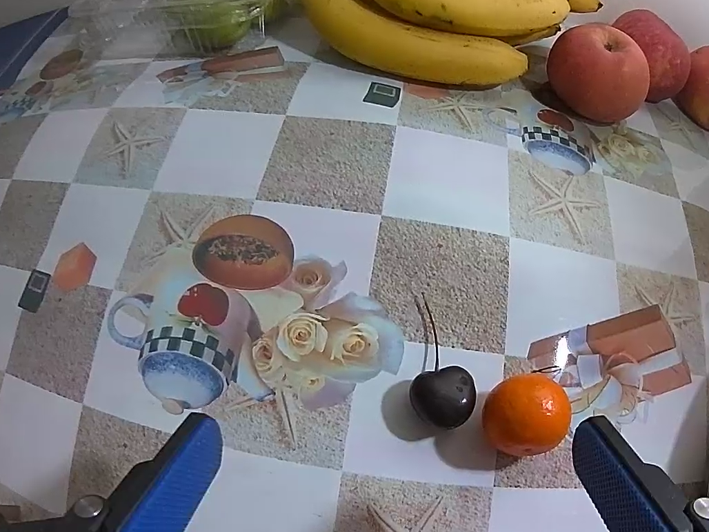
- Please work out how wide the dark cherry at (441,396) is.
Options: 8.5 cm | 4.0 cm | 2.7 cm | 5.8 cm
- 2.7 cm
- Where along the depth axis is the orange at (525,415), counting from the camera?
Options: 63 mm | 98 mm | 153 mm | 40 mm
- 153 mm
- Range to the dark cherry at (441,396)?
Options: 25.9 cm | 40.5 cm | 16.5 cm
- 16.5 cm
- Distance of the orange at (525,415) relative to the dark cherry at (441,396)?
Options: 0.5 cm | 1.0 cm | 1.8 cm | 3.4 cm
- 3.4 cm
